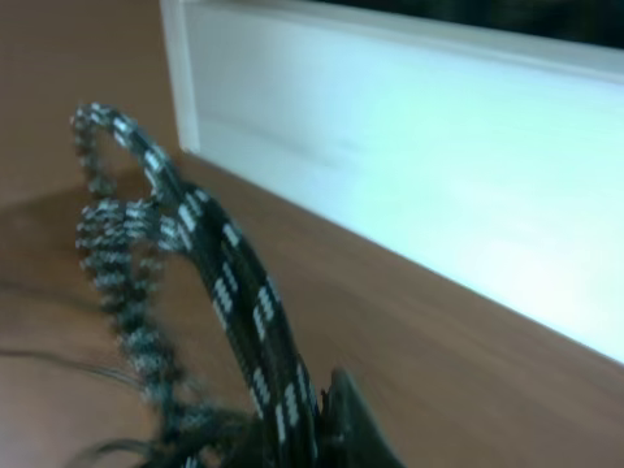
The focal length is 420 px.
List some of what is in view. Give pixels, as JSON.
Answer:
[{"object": "braided cable", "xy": [234, 302]}]

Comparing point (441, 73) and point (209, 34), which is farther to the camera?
point (209, 34)

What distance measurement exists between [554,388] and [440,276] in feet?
0.79

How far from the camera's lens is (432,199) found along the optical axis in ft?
2.30

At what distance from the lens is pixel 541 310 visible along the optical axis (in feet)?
2.15

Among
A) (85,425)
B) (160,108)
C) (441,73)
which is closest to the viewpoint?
(85,425)

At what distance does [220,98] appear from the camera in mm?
934

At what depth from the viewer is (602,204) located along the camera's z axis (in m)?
0.54

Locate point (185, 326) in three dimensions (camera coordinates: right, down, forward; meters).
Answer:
(-0.179, 0.132, 0.602)

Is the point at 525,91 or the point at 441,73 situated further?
the point at 441,73

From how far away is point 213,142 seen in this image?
102.2 cm

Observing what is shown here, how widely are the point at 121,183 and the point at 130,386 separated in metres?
0.54

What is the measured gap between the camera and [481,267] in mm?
693

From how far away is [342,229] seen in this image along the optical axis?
0.83m

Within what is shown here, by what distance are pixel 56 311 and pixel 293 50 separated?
1.871ft

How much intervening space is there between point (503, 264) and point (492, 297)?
0.07 metres

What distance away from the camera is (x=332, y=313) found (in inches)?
25.16

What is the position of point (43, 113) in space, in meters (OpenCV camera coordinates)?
(-0.534, -0.240, 0.845)
